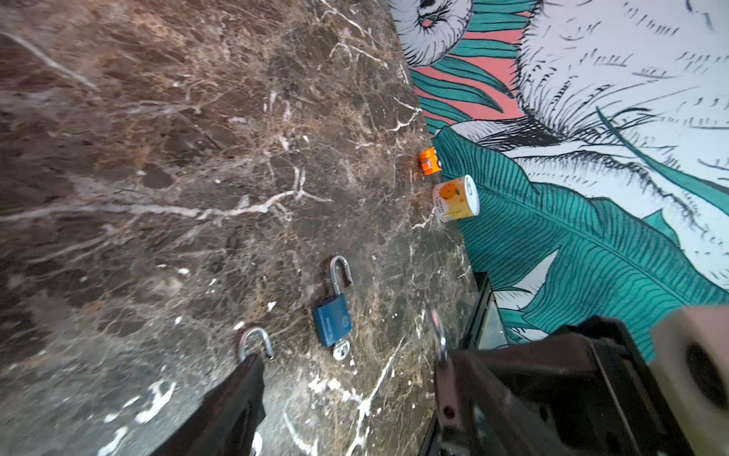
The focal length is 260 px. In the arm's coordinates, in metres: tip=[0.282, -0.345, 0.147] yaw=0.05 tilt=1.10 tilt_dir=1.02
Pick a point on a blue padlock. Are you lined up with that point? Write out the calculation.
Blue padlock: at (332, 320)
Spot straight below the gripper: (211, 347)
Error right in the image: about 0.098 m
Error up in the image: about 0.016 m
Image right, in the arm's axes = (cos(yaw), sin(yaw)) = (cos(0.05), sin(0.05)) = (0.999, 0.050)
Image up, in the arm's axes = (-sin(yaw), cos(yaw)) = (-0.050, 0.999)
Move = error right * image right + error up * image up = 0.098 * (0.999, 0.050) + 0.016 * (-0.050, 0.999) = (0.097, 0.021) m
Target = tip + move = (0.282, -0.345) + (0.097, 0.021) = (0.379, -0.324) m
Length of the move = sqrt(0.097^2 + 0.021^2) = 0.099 m
Lined up (within 0.02 m)? 0.099 >= 0.02, so no
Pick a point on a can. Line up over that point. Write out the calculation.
Can: at (456, 203)
Spot straight below the gripper: (211, 347)
Error right in the image: about 0.368 m
Error up in the image: about 0.207 m
Image right, in the arm's axes = (cos(yaw), sin(yaw)) = (cos(0.05), sin(0.05)) = (0.999, 0.050)
Image up, in the arm's axes = (-sin(yaw), cos(yaw)) = (-0.050, 0.999)
Move = error right * image right + error up * image up = 0.368 * (0.999, 0.050) + 0.207 * (-0.050, 0.999) = (0.357, 0.225) m
Target = tip + move = (0.282, -0.345) + (0.357, 0.225) = (0.639, -0.120) m
Length of the move = sqrt(0.357^2 + 0.225^2) = 0.422 m
Lined up already (within 0.02 m)? 0.422 >= 0.02, so no
